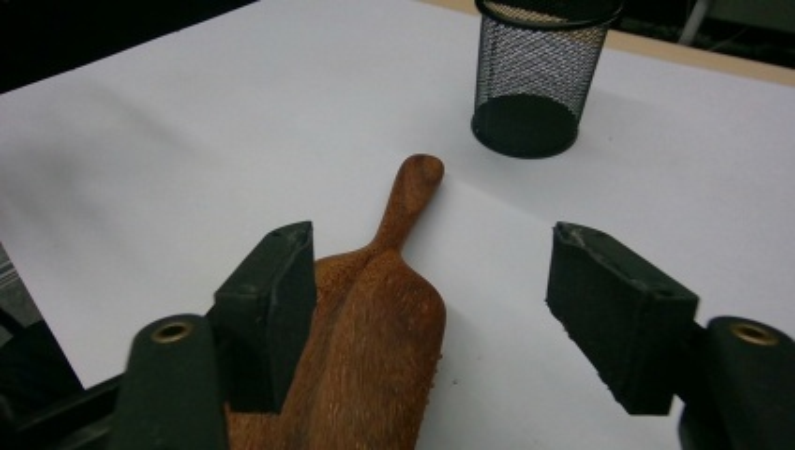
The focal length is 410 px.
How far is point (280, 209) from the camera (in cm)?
28.0
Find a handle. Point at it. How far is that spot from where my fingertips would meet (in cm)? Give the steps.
Where the fingertips would meet: at (429, 248), depth ~ 11.2 cm
Handle: at (419, 179), depth ~ 25.6 cm
Forward = object depth - fingertip depth = 25.6 - 11.2 = 14.4 cm
Right of the fingertips ~ 0.5 cm
Down from the fingertips ~ -3.5 cm
Distance = sqrt(forward**2 + right**2 + down**2) = sqrt(14.4**2 + 0.5**2 + (-3.5)**2) = 14.8 cm
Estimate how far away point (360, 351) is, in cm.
16.1
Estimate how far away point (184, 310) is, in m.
0.23
